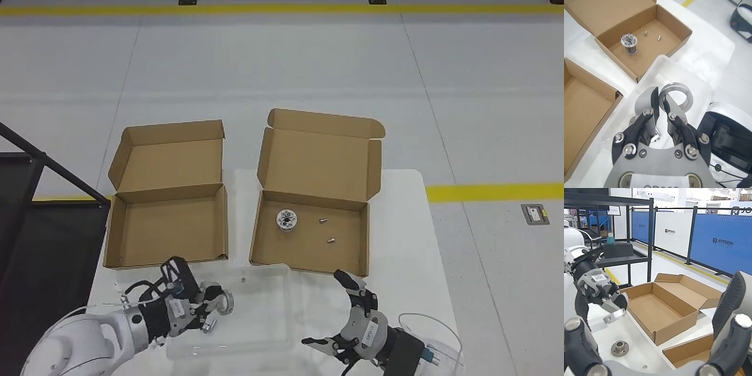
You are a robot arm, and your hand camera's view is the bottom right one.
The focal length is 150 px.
Quick one: is the small grey flanged metal hub at pixel column 620, row 347 under 3 centimeters wide? True or false?
false
